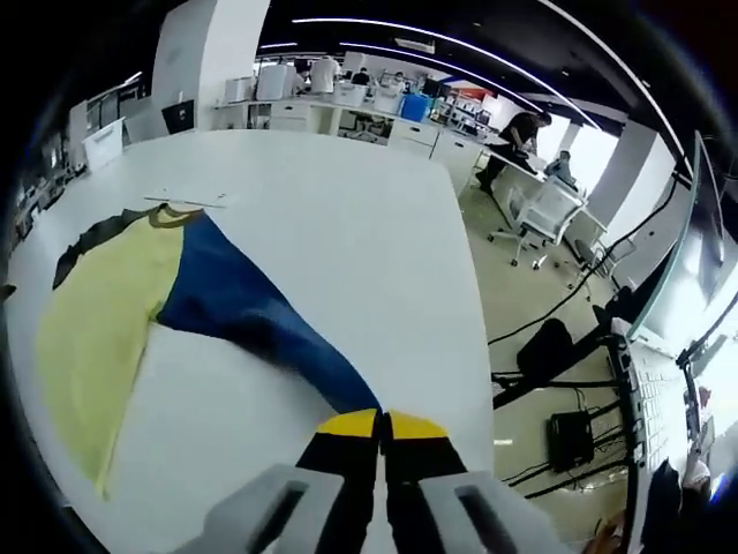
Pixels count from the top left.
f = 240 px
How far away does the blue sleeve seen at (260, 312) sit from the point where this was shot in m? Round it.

0.23

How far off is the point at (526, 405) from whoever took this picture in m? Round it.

1.12

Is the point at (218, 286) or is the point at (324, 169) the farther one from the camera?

point at (324, 169)

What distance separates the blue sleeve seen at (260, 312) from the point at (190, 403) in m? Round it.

0.12

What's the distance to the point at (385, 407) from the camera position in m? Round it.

0.21

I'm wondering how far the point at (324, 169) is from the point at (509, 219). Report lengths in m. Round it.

2.58

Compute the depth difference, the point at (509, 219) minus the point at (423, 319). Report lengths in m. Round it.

2.13

